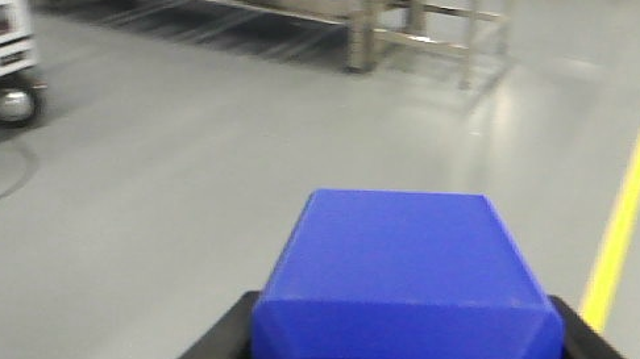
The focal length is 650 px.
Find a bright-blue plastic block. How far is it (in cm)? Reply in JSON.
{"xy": [403, 314], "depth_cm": 10.1}
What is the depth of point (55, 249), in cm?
179.0
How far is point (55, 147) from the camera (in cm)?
229.0
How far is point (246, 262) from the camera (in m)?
1.767
